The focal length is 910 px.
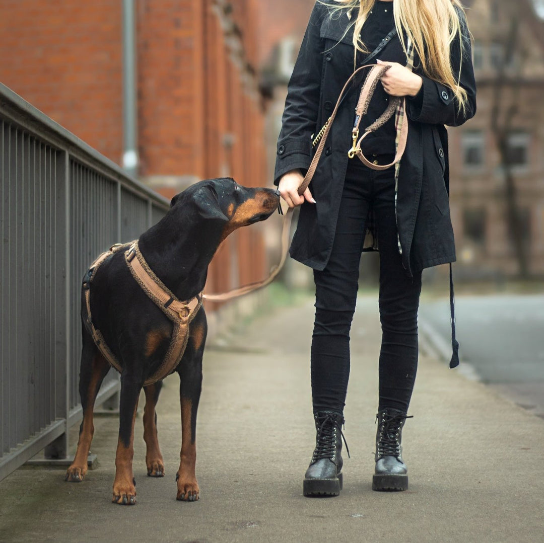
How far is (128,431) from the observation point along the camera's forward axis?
3.31 m

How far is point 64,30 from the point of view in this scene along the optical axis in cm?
1103

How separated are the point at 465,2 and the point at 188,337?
109ft

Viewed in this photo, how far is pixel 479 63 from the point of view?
143 feet

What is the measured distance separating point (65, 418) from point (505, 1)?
3824cm

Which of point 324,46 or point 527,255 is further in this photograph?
point 527,255

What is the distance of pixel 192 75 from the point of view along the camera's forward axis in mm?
10359

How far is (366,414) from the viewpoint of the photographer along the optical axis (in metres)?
5.45

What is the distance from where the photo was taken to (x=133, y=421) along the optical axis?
10.9ft

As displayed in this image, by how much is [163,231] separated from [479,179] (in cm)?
4292

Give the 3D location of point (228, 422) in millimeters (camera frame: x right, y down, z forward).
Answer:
(-247, 861, 5180)

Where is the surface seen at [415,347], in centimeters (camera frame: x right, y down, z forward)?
(59, 31, 374)

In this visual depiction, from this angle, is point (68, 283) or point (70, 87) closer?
point (68, 283)

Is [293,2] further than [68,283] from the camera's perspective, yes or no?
Yes

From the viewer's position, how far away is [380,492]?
3488 mm

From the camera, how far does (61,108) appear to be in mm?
10977

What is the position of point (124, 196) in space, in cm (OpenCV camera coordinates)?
(-90, -46, 555)

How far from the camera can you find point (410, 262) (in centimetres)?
358

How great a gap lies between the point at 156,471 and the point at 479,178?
42657 millimetres

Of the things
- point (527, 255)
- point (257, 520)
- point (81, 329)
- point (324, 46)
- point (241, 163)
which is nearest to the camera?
point (257, 520)

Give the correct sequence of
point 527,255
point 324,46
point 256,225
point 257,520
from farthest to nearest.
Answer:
point 527,255 → point 256,225 → point 324,46 → point 257,520

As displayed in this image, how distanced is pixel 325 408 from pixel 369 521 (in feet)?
1.97

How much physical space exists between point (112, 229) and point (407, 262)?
2254mm
